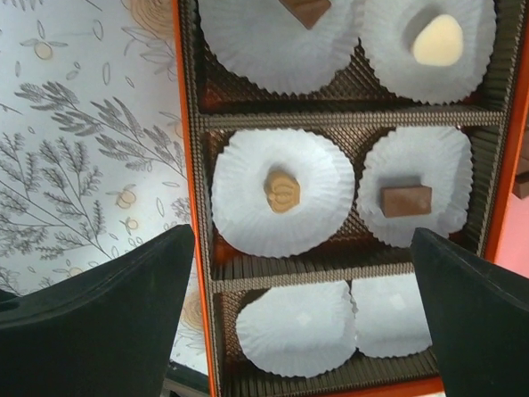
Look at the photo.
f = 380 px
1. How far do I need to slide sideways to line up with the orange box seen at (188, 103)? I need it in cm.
6.2cm left.
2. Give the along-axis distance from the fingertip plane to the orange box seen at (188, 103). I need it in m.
0.081m more.
